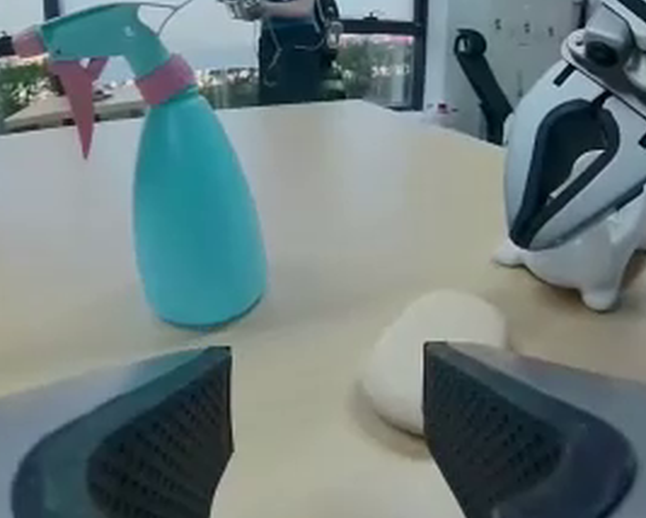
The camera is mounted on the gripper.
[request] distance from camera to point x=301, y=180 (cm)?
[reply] 44.2 cm.
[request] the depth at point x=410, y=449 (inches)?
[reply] 6.7 in.
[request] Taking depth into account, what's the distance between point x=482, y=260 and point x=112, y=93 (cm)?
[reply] 178.8 cm.
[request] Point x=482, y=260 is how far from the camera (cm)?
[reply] 29.9 cm.
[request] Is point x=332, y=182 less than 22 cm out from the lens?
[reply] No.
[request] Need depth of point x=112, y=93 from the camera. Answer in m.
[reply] 1.456 m.
